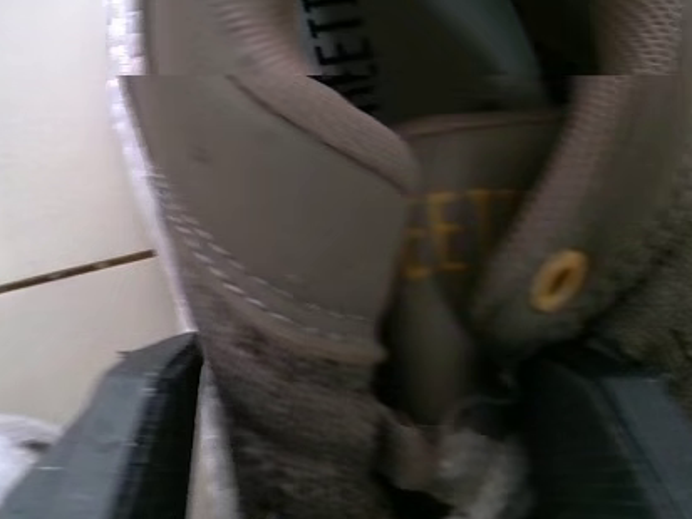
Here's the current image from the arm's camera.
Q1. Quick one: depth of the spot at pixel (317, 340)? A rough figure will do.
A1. Approx. 7 cm.

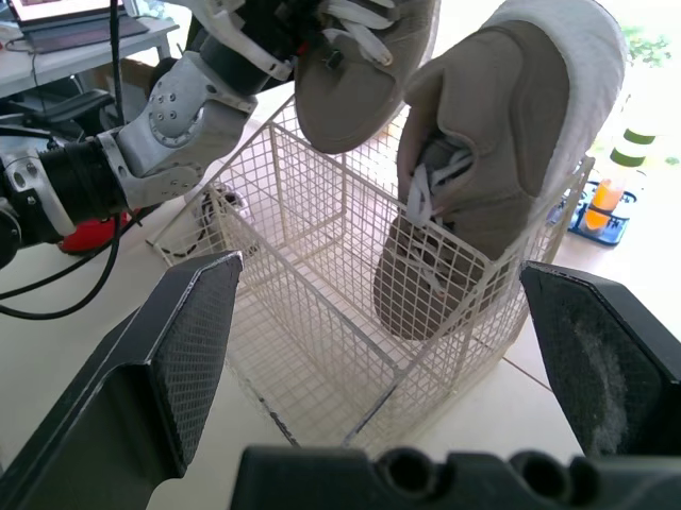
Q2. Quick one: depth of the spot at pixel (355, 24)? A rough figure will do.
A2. Approx. 24 cm.

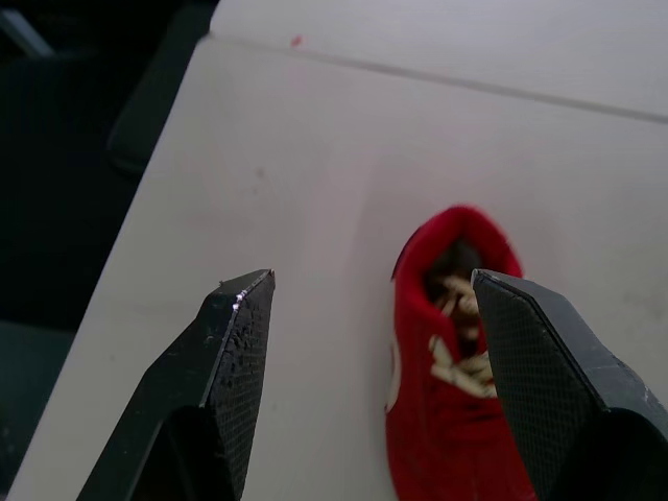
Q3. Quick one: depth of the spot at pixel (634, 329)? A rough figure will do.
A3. Approx. 22 cm.

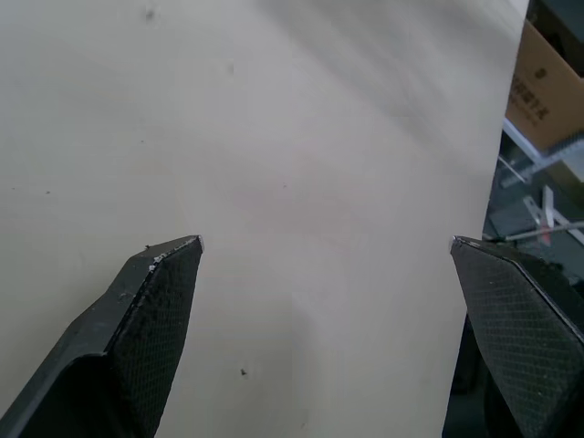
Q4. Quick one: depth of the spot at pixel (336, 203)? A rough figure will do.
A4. Approx. 15 cm.

